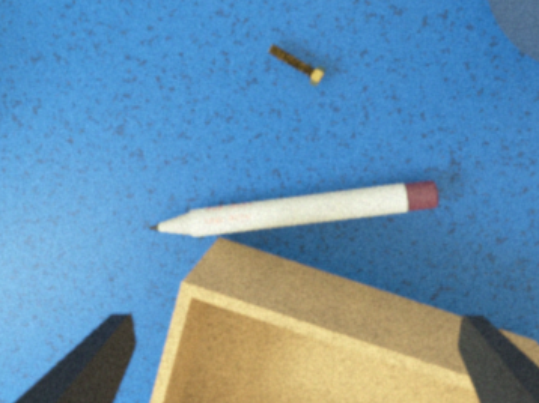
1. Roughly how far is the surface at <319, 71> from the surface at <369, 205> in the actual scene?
6.2 centimetres
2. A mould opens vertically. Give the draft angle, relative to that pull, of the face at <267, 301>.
1 degree
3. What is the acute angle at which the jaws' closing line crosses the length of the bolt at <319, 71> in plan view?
30 degrees
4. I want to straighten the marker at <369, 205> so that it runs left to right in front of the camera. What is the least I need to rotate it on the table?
9 degrees
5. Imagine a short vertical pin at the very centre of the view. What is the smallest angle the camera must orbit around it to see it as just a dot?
17 degrees
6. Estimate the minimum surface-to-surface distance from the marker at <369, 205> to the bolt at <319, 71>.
4.8 centimetres
